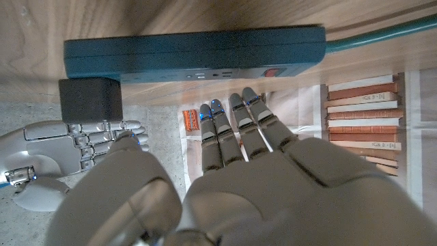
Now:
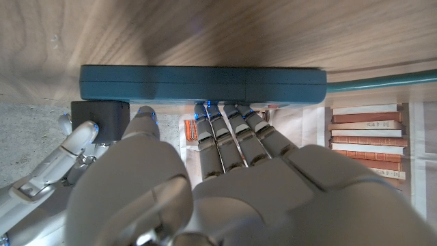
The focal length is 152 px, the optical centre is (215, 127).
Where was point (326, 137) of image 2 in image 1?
[322, 114]
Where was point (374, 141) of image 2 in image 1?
[370, 115]
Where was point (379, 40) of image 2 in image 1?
out of view
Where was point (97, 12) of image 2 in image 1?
out of view
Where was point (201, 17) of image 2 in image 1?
out of view
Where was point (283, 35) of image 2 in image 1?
out of view
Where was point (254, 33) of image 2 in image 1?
out of view
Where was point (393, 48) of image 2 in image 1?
out of view
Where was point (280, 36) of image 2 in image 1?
out of view
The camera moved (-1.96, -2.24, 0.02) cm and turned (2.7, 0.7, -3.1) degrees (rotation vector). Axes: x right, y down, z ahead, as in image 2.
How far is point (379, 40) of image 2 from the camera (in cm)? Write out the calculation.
In image 1: out of view, so can't triangulate
Depth by eye ~ 10.7 cm
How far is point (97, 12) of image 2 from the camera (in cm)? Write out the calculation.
In image 1: out of view, so can't triangulate
Depth by eye ~ 8.8 cm
